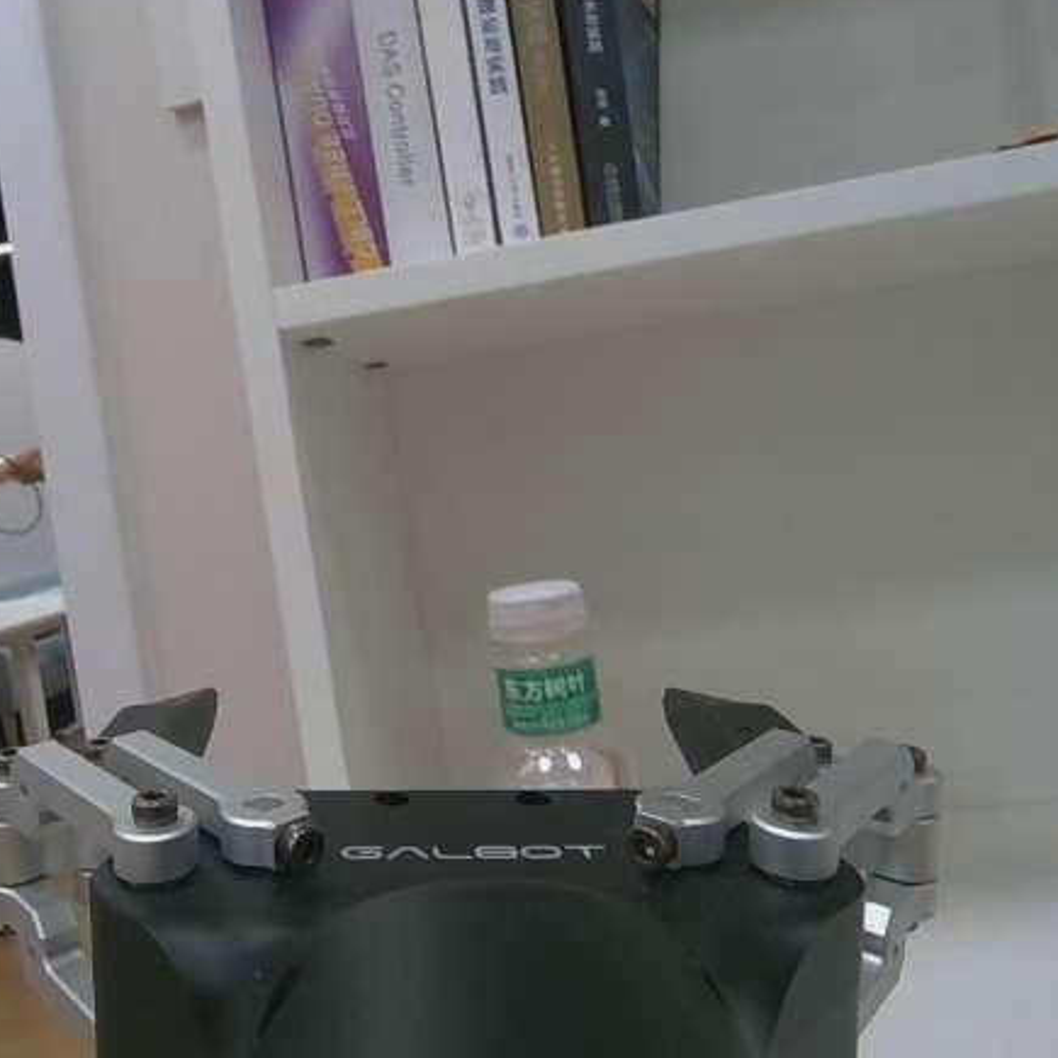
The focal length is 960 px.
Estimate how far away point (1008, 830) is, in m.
0.551
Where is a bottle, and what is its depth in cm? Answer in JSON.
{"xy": [538, 621], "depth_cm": 38.2}
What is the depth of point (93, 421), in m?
0.681
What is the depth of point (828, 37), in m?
0.584
